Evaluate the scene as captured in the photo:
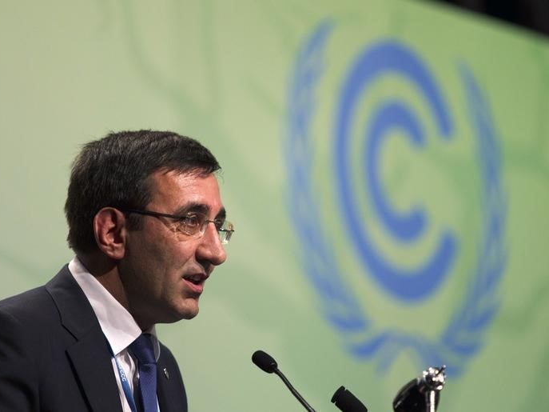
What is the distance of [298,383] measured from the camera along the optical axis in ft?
22.3

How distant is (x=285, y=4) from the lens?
23.1ft

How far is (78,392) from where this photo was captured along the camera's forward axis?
428 cm

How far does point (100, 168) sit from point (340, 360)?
2.57m

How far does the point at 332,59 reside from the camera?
7382mm

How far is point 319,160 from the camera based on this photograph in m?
7.16

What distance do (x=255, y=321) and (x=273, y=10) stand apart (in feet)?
3.84

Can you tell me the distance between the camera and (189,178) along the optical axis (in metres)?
4.71

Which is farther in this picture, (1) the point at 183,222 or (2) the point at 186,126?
(2) the point at 186,126

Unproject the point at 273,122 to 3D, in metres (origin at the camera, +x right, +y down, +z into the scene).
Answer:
(0.00, -0.30, 6.87)

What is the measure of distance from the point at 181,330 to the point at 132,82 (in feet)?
2.64

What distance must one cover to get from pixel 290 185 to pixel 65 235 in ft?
4.67

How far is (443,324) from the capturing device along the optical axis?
7.89 m

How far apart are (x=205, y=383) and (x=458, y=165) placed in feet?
7.84

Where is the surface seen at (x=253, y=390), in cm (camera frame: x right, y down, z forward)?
(-7, 62, 652)

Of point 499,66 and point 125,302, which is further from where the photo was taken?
point 499,66

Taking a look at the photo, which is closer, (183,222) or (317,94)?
(183,222)

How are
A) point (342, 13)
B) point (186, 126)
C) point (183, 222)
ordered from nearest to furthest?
1. point (183, 222)
2. point (186, 126)
3. point (342, 13)

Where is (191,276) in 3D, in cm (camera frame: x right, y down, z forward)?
(-20, 17, 470)

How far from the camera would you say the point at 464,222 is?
27.2ft

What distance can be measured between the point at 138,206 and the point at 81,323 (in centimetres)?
35

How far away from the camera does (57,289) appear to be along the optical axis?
455cm

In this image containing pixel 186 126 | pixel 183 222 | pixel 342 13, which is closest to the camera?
pixel 183 222
